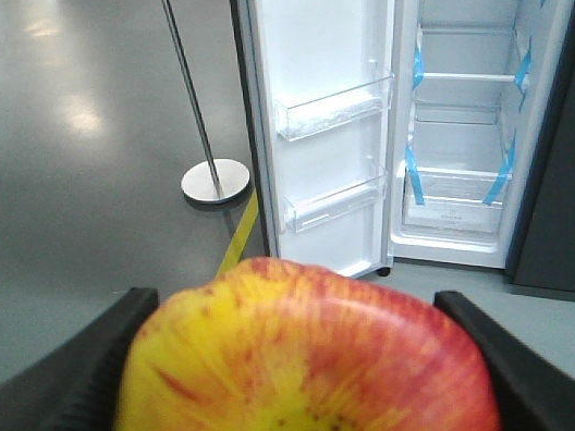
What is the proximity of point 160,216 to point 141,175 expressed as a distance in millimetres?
302

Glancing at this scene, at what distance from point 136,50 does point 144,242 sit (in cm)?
176.3

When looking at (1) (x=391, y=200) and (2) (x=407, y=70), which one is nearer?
(2) (x=407, y=70)

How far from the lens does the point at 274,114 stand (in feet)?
3.705

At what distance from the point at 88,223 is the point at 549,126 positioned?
1595 mm

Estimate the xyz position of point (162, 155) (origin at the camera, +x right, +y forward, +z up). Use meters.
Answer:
(-0.549, 2.366, 0.267)

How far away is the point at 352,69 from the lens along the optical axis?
1185 millimetres

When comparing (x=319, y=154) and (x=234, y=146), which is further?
(x=234, y=146)

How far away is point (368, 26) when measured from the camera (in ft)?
3.728

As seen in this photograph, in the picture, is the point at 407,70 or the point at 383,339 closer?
the point at 383,339

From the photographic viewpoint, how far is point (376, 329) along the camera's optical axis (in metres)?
0.086

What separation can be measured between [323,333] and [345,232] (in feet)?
4.678

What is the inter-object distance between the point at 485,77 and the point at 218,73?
181.1 centimetres

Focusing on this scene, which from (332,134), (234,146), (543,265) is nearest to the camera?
(332,134)

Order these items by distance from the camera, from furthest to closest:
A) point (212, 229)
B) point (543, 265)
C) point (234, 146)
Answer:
point (234, 146)
point (212, 229)
point (543, 265)

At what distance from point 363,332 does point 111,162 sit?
2411mm

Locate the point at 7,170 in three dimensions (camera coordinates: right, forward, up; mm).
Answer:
(-1217, 2369, 198)

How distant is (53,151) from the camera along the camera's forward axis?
8.048 feet

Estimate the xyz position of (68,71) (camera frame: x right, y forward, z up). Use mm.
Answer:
(-1264, 3109, 834)

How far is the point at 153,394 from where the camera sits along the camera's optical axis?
3.35 inches

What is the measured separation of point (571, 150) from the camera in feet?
4.168

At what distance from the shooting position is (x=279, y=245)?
1393 millimetres

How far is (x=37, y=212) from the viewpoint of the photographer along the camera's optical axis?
212.5 centimetres
